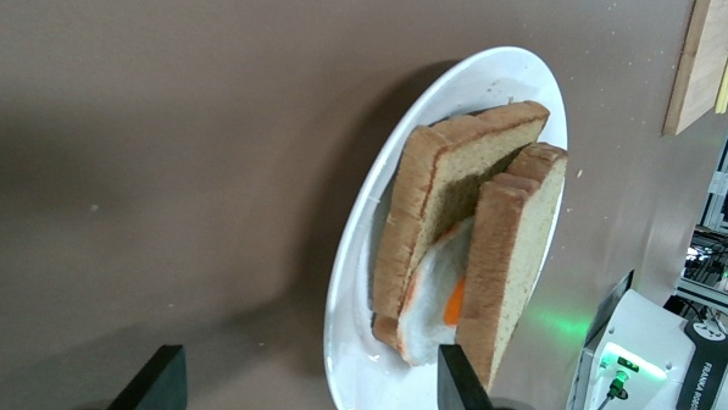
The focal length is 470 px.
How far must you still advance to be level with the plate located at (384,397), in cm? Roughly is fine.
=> 8cm along the approach axis.
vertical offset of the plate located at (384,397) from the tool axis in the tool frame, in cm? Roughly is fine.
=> The gripper should go 6cm down.
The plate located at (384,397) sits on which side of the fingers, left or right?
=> The plate located at (384,397)? right.
